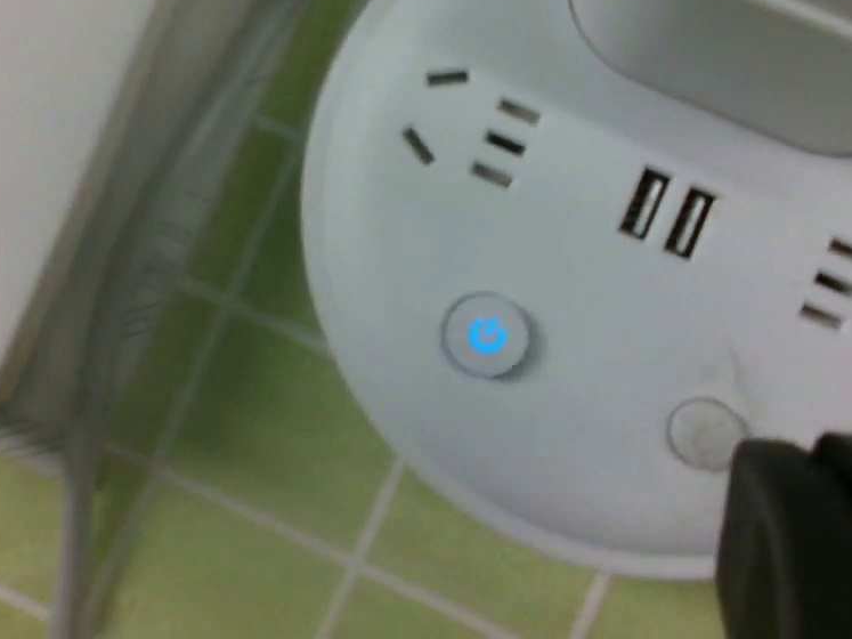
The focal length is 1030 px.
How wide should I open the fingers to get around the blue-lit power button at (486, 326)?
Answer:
15 millimeters
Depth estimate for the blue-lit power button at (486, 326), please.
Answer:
182 millimeters
